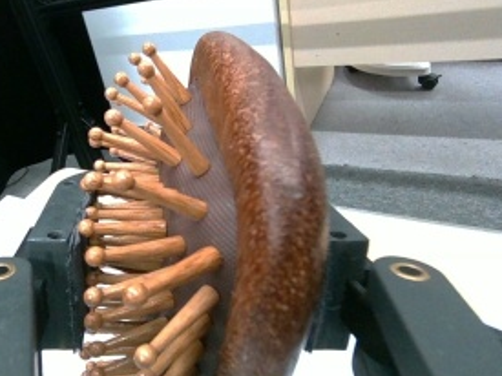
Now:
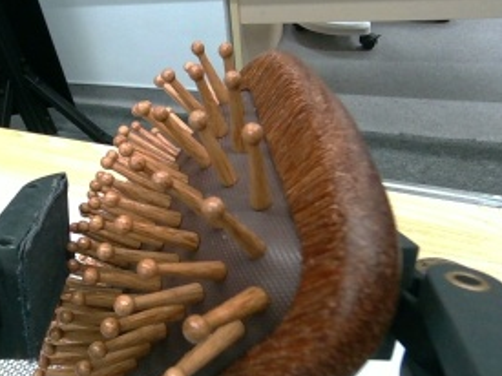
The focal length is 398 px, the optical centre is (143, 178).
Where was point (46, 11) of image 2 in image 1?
[102, 59]
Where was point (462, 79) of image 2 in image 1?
out of view
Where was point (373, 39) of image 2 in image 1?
[433, 79]
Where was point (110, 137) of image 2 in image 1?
hidden
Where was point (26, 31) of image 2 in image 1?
[84, 77]
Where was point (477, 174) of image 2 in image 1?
out of view
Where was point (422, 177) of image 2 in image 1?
out of view
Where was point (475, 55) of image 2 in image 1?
out of view
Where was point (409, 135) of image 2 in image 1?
[484, 179]
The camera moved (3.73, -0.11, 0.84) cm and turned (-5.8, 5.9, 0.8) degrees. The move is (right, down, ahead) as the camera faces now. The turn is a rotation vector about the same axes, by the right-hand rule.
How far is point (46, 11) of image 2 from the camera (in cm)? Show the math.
In image 1: (102, 59)
Lens distortion: small
Without the rotation = (102, 59) rotated by (5.8, -5.9, -0.8) degrees = (56, 12)
Disparity in x = 56 − 46 = 10 px
Pixels from centre = 56 − 143 = -87 px
Depth = (focal length × move right − pixels from centre × move ahead) / disparity = (398 × 3.73 − (-87) × 0.84) / 10 = (1484.54 − (-73.08)) / 10 = 1557.62 / 10 = 155.8 cm
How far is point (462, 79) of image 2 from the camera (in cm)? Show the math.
In image 1: out of view, so can't triangulate
Depth by eye ≈ 133.0 cm
